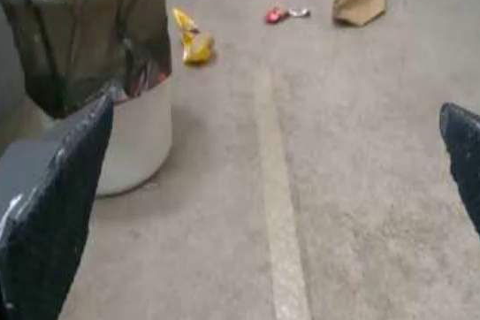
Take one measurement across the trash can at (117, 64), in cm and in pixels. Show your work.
Actual span ≈ 20.4 cm
Edge pixels: (23, 68), (170, 62)
Apparent span = √((170 - 23)² + (68 - 62)²) = 147 px
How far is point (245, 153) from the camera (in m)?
0.72
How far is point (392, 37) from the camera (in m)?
0.98
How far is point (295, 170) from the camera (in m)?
0.67
